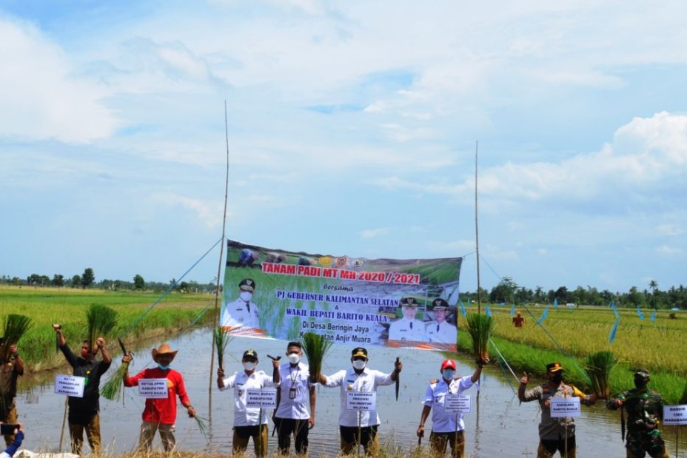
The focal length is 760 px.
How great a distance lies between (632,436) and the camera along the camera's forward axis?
757 cm

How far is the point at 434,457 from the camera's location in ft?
21.2

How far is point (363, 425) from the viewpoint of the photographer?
7.71 meters

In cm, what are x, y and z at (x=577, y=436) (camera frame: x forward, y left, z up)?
(1218, -380, -338)

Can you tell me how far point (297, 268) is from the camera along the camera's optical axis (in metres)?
9.84

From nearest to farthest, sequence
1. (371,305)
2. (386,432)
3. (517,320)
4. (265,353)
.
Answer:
1. (371,305)
2. (386,432)
3. (265,353)
4. (517,320)

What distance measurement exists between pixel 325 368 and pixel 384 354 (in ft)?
23.7

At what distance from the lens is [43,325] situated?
22.7 metres

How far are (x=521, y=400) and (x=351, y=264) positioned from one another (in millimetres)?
2974

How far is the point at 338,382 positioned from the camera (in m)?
8.20

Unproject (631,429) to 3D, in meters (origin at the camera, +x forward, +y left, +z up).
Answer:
(7.56, -2.91, -2.02)

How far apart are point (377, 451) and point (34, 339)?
1343cm

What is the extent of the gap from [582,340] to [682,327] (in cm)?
1536

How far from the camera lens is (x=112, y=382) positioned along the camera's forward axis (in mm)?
8429

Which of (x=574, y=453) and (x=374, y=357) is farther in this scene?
(x=374, y=357)

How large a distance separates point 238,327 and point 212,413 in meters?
4.46

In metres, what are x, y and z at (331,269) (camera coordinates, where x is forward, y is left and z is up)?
(9.77, 0.15, -0.52)

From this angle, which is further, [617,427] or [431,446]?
[617,427]

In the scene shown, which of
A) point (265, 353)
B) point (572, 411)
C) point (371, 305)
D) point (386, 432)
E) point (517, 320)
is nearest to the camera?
point (572, 411)

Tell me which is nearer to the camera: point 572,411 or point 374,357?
point 572,411

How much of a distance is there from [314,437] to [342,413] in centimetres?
386

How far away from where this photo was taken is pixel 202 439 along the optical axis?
11038mm

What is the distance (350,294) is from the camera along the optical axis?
9639mm
